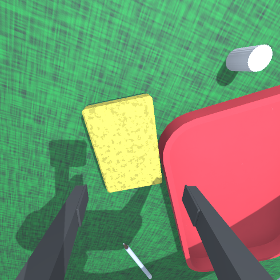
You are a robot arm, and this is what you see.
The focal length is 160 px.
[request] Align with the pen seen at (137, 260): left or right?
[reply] right
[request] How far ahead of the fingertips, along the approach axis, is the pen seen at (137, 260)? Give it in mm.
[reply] 70
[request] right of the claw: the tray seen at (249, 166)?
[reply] yes
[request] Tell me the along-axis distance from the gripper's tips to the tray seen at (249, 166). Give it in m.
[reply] 0.075
